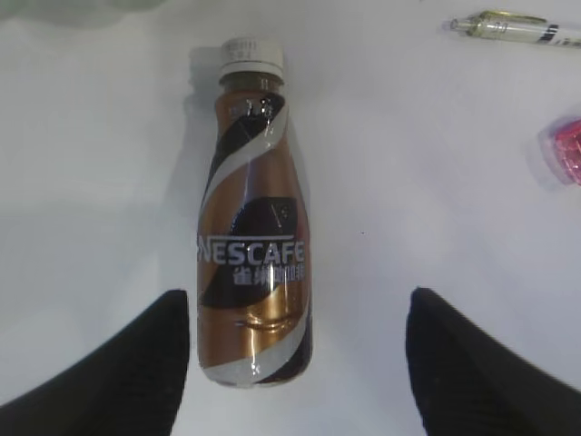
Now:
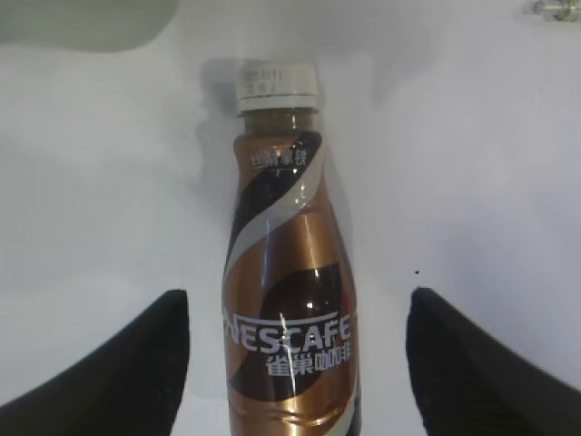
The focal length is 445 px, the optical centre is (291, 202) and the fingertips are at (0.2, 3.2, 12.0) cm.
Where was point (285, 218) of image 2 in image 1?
[256, 154]
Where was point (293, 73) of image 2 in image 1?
[265, 46]
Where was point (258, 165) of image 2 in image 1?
[234, 115]
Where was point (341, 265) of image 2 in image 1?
[298, 203]
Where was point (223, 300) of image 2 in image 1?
[199, 230]
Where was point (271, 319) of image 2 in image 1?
[239, 235]
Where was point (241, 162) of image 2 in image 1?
[220, 116]
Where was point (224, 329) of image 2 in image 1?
[198, 257]
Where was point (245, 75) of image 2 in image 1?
[227, 47]
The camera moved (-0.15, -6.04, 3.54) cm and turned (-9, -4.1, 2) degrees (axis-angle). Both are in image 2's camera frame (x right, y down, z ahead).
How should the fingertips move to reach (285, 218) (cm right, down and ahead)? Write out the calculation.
In image 1: (256, 154)
Lens distortion: small
With the camera's turn undone = (256, 154) rotated by (9, 4.1, -2) degrees = (284, 82)
Parallax in y = 82 - 218 = -136 px
Pixels from centre = 82 - 202 = -120 px
Depth = (focal length × move down - pixels from centre × move ahead) / parallax = (445 × (-6.04) - (-120) × 3.54) / (-136) = (-2687.8 - (-424.8)) / (-136) = -2263 / (-136) = 16.6 cm
Right of the camera = (x - centre x) × depth / focal length = (285 - 291) × 16.6 / 445 = -0.2 cm
Down from the camera = (y - centre y) × depth / focal length = (218 - 202) × 16.6 / 445 = 0.6 cm
From the fingertips = (right, down, depth) - fingertips = (-0.2, 0.6, 16.6) - (0.2, 3.2, 12.0) = (-0.4, -2.6, 4.6) cm
Between the fingers? no
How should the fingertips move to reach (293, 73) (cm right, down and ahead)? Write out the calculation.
In image 1: (265, 46)
Lens distortion: small
With the camera's turn undone = (265, 46) rotated by (9, 4.1, -2) degrees = (289, -37)
Parallax in y = -37 - 73 = -110 px
Pixels from centre = -37 - 202 = -239 px
Depth = (focal length × move down - pixels from centre × move ahead) / parallax = (445 × (-6.04) - (-239) × 3.54) / (-110) = (-2687.8 - (-846.06)) / (-110) = -1841.74 / (-110) = 16.7 cm
Right of the camera = (x - centre x) × depth / focal length = (293 - 291) × 16.7 / 445 = 0.1 cm
Down from the camera = (y - centre y) × depth / focal length = (73 - 202) × 16.7 / 445 = -4.8 cm
From the fingertips = (right, down, depth) - fingertips = (0.1, -4.8, 16.7) - (0.2, 3.2, 12.0) = (-0.1, -8.0, 4.7) cm
Between the fingers? no
